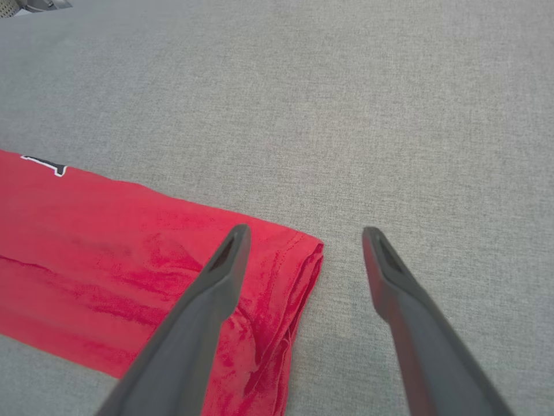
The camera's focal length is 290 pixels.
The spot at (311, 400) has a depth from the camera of 6.4 in.
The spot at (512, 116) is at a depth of 7.3 in.
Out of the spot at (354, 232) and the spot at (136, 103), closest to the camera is the spot at (354, 232).
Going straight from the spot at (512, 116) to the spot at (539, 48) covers 3.0 in.
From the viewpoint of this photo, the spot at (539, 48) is 7.9 in away.
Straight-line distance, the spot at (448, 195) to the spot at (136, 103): 10.5 in.
